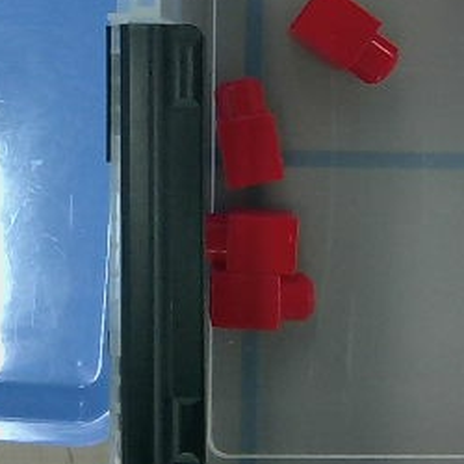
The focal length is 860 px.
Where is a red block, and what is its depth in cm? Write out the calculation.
Position in the image: (335, 28)
Edges: (306, 6), (391, 69)
Size in pixels = √((391 − 306)² + (69 − 6)²) = 106 px
Actual size ≈ 5.7 cm
Distance from the camera = focal length × actual size / size in pixels = 860 × 5.7 / 106 = 46.2 cm
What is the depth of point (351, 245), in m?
0.500
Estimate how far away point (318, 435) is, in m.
0.506
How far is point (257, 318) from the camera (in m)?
0.463
